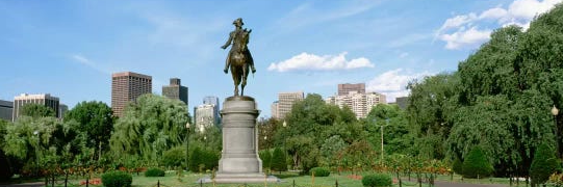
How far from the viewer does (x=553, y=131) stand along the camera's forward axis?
101 ft

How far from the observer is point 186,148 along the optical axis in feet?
133

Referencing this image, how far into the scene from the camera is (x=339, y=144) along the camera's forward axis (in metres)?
53.4

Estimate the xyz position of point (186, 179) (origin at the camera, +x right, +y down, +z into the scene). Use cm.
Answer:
(-543, 492, 2806)

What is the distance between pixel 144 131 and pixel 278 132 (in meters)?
22.5

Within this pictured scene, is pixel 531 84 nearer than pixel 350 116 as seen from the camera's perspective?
Yes

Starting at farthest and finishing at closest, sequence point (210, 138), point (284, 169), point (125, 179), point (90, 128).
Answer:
point (210, 138), point (90, 128), point (284, 169), point (125, 179)

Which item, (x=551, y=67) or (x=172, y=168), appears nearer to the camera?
(x=551, y=67)

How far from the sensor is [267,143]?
72916 mm

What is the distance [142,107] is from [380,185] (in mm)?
35364

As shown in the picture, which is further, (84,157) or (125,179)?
(84,157)

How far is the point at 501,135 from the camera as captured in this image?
105 feet

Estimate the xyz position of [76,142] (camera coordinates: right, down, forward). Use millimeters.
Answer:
(-23459, 5659, 55082)

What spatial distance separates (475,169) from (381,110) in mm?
41358

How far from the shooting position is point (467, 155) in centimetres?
3346

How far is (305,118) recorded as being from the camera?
63824 mm

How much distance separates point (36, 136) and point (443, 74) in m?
41.4

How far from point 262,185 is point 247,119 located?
4402 mm

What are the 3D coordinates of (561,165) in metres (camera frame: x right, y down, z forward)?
(12.65, 3.29, 23.75)

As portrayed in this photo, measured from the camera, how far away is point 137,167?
37.3m

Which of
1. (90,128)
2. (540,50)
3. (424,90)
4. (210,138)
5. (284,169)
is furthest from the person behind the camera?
(210,138)

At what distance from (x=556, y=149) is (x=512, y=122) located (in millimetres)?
4480

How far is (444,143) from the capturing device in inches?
1535
